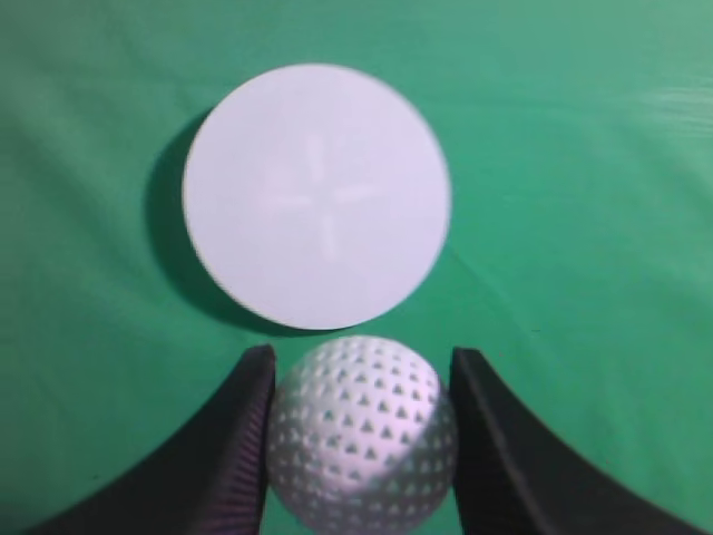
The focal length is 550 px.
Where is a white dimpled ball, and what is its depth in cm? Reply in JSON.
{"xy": [362, 436], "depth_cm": 9.6}
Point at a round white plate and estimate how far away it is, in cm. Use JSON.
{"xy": [318, 195], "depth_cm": 25.2}
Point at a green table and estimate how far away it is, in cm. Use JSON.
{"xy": [602, 223], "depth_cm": 26.1}
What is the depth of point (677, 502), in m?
0.254
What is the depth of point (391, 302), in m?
0.254
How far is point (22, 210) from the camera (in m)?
0.255
